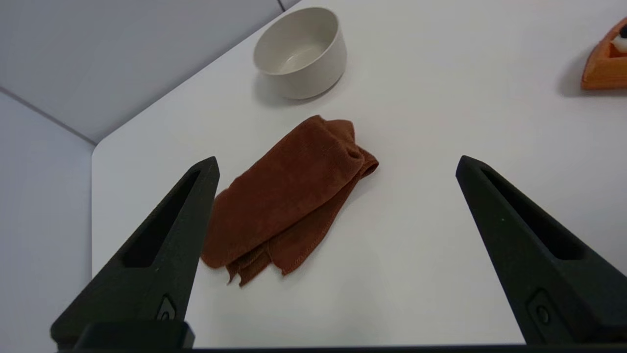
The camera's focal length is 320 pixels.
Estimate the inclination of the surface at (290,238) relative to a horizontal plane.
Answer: 6 deg.
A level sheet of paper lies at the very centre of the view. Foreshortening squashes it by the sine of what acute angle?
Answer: 53 deg.
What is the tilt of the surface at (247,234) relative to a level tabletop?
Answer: 53 deg.
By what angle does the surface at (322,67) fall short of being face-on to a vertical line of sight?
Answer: 81 deg.
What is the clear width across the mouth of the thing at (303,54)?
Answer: 10.4 centimeters.
